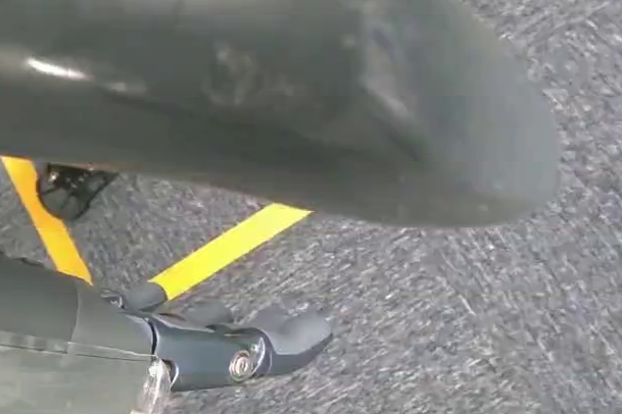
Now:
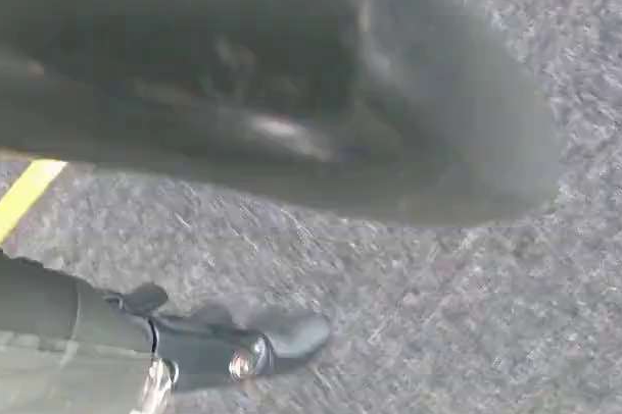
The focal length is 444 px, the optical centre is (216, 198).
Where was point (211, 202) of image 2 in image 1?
[192, 226]
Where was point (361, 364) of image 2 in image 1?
[370, 352]
